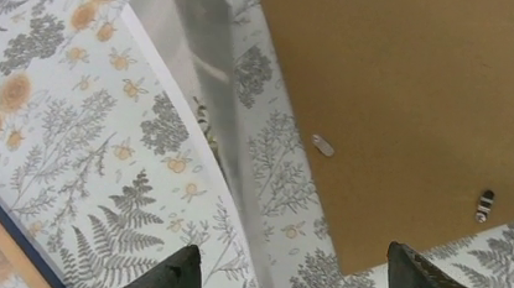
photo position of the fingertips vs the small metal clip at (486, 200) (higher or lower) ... lower
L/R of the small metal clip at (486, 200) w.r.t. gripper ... right
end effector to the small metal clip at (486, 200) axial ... 13.0 cm
